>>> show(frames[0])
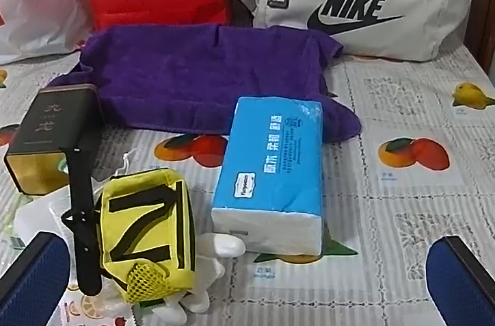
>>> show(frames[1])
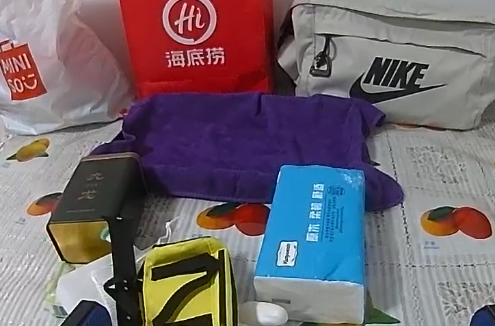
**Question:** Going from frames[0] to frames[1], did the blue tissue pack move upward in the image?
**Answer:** no

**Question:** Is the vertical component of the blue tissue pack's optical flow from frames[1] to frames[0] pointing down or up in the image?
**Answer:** up

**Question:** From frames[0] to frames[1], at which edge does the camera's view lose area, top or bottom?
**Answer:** bottom

